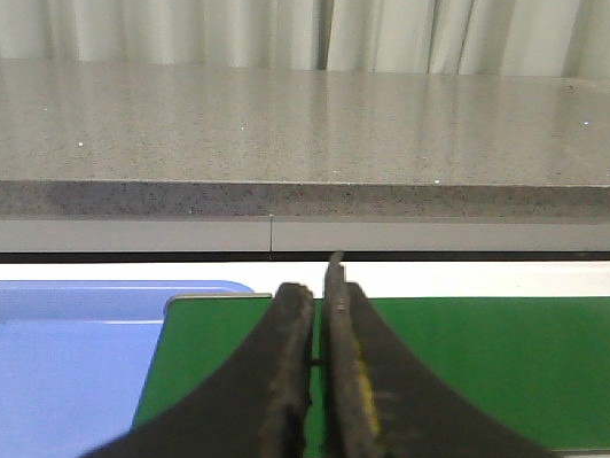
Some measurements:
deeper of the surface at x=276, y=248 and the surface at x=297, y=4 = surface at x=297, y=4
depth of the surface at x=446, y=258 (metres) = 0.63
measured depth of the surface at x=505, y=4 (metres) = 1.09
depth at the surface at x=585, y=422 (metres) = 0.34
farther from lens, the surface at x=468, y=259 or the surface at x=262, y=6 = surface at x=262, y=6
